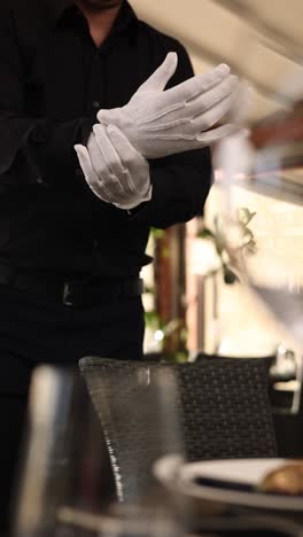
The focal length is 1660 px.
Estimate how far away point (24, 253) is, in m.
4.615
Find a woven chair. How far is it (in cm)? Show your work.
Location: (199, 407)
Opposite edges: (100, 417), (270, 407)
Apparent span = √((270 - 100)² + (417 - 407)²) = 170 px
Actual span ≈ 44.0 cm
Distance from the camera = focal length × actual span / apparent span = 1660 × 44.0 / 170 = 429.6 cm
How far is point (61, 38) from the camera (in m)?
4.816
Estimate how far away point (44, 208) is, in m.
4.599
